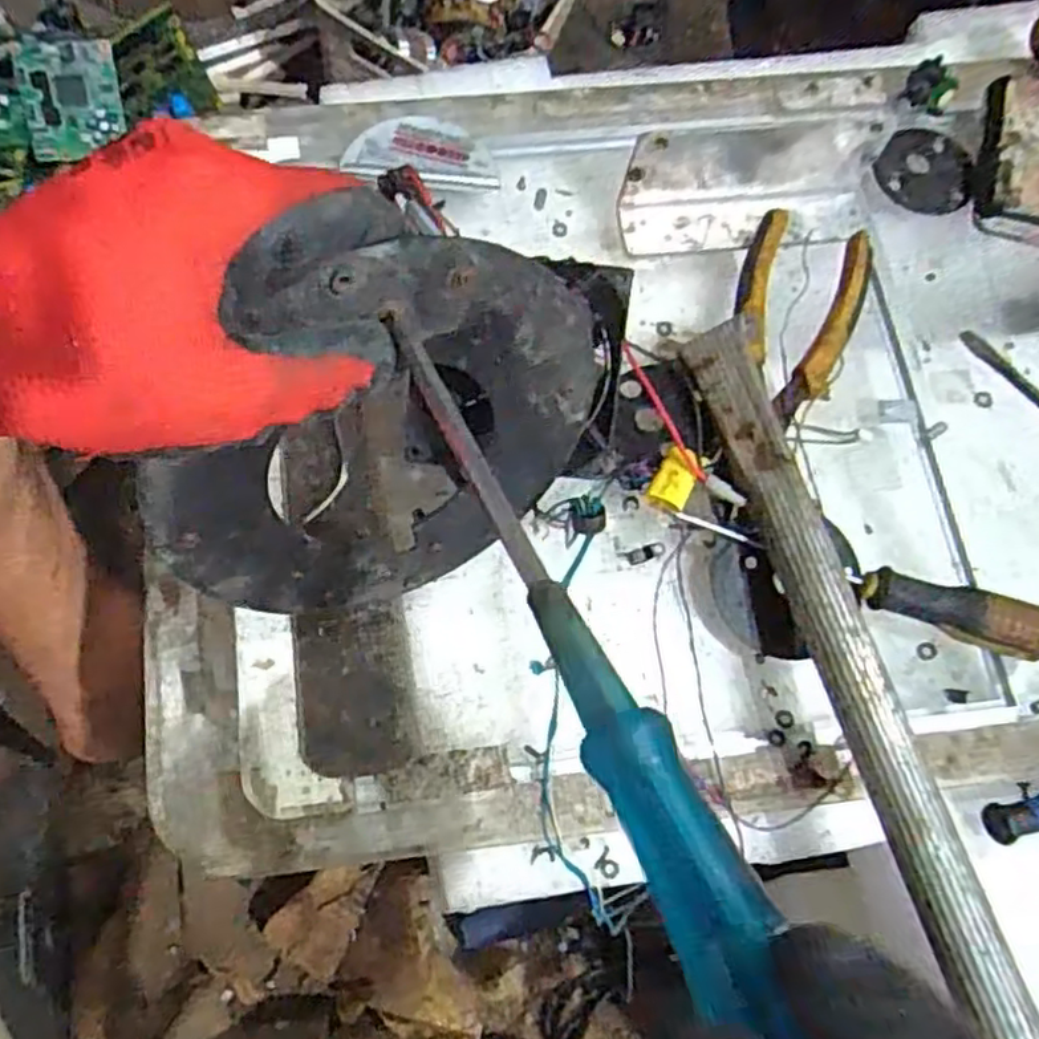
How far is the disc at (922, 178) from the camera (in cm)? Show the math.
Edges: (871, 169), (973, 169)
Real size ≈ 5.7 cm
Size in the image = 973 − 871 = 102 px
Focal length ≈ 850 px
Depth = focal length × real size / size in the image = 850 × 5.7 / 102 = 47.5 cm
